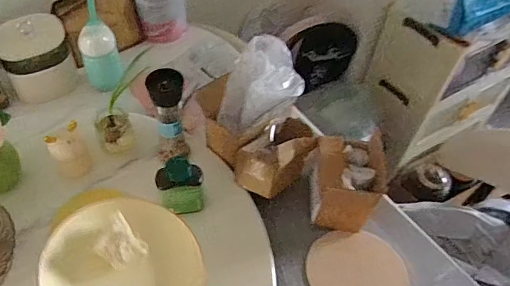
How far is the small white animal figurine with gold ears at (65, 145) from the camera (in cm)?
74.9
